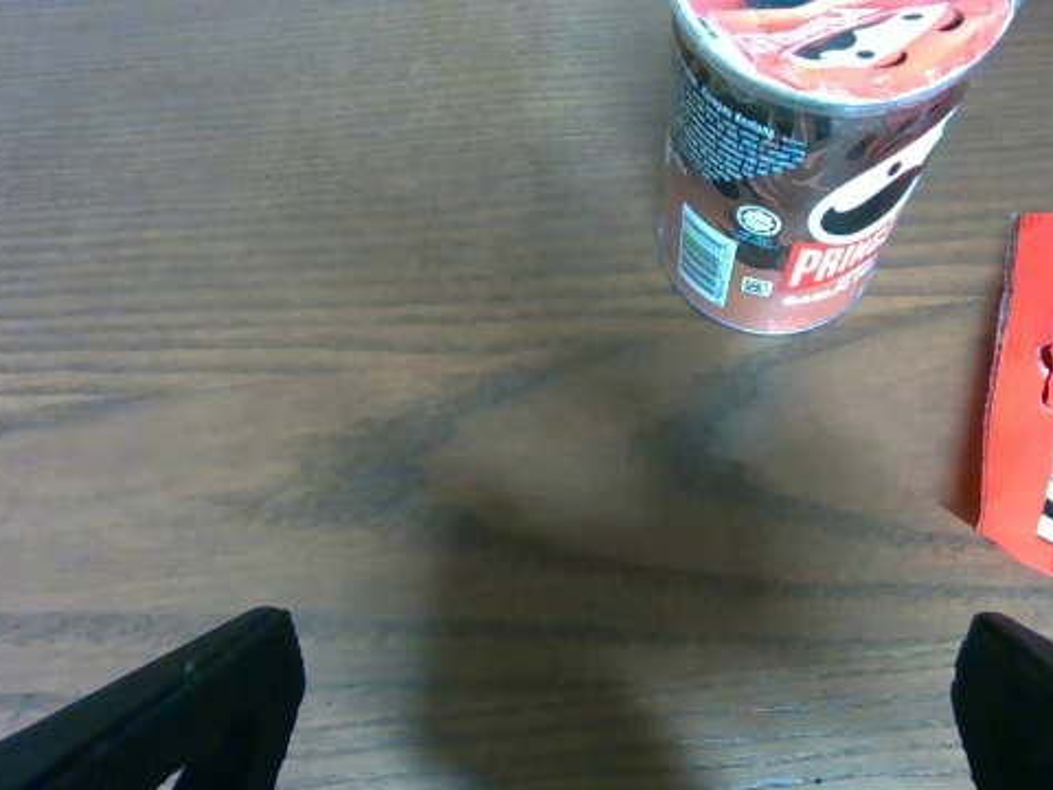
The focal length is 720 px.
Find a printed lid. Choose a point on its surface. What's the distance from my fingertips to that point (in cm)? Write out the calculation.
Where the fingertips would meet: pixel (614, 647), depth ≈ 9.5 cm
Printed lid: pixel (847, 53), depth ≈ 12.9 cm
Ahead = object depth - fingertip depth = 12.9 - 9.5 = 3.4 cm
Right of the fingertips ≈ 4.2 cm
Down from the fingertips ≈ -9.6 cm
Straight-line distance = sqrt(ahead^2 + right^2 + down^2) = sqrt(3.4^2 + 4.2^2 + (-9.6)^2) = 11.0 cm
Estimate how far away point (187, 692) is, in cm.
7.3
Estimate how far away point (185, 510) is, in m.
0.20
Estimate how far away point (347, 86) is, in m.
0.26
